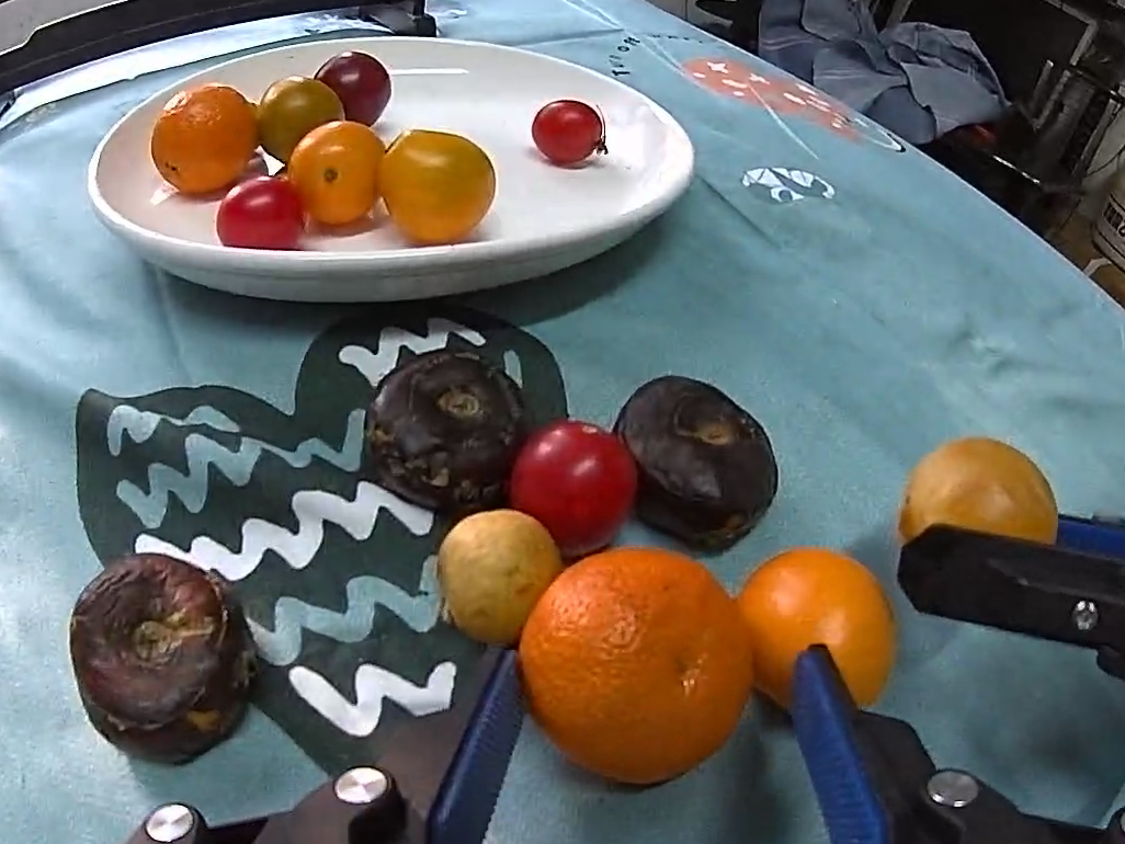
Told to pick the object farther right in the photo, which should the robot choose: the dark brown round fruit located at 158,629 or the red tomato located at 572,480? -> The red tomato
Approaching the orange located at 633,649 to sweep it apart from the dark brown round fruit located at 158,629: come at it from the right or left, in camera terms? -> Left
